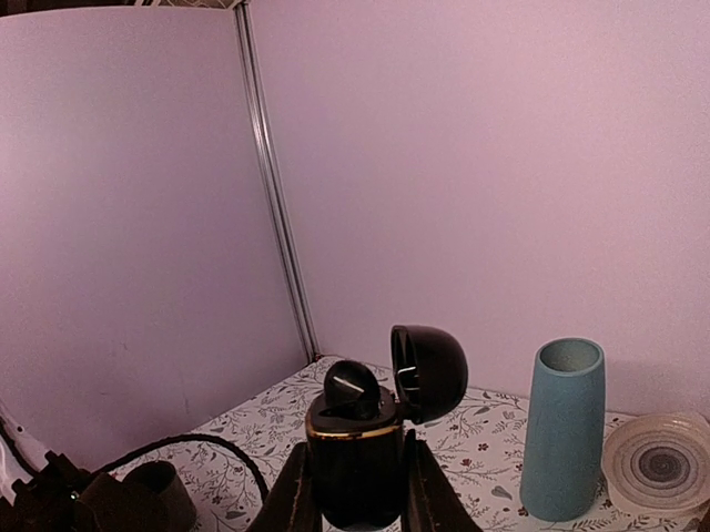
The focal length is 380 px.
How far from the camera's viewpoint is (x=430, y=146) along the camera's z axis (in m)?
0.596

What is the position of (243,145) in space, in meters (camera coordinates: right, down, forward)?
(-0.272, -0.284, 0.851)

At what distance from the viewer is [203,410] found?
776 millimetres

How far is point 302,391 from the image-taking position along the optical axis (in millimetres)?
786

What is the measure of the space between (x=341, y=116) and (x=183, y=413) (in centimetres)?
72.3

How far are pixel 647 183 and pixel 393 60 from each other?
0.451m

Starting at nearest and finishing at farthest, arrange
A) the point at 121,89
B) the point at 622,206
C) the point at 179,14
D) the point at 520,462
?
the point at 622,206 → the point at 520,462 → the point at 121,89 → the point at 179,14

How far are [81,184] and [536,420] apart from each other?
81.9cm

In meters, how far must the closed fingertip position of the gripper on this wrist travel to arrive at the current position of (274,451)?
0.586

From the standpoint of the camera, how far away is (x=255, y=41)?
816 millimetres

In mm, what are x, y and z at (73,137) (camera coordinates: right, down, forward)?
(-550, -245, 564)

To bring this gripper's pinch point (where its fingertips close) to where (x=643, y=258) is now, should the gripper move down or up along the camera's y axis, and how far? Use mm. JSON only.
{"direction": "up", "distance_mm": 59}

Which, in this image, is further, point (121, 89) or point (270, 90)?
point (270, 90)

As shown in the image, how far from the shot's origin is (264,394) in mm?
798

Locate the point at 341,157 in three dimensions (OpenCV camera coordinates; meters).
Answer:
(-0.031, -0.213, 0.739)

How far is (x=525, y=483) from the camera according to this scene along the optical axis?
35.9 cm

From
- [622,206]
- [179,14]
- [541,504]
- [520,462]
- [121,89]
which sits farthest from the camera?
[179,14]

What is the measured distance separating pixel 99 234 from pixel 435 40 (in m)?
0.703

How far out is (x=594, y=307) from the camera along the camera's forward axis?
47.4cm

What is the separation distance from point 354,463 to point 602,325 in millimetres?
541

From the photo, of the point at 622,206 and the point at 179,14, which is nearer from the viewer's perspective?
the point at 622,206

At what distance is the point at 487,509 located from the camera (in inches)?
15.12

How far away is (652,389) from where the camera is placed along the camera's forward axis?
1.393 feet

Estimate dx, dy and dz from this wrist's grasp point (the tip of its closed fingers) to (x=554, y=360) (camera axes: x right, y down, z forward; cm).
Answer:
(20.4, 4.8, 25.3)

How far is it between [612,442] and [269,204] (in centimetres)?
86.1

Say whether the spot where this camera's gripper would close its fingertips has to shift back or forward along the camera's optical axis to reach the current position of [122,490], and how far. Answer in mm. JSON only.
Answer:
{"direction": "forward", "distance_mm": 113}

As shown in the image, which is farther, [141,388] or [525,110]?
[141,388]
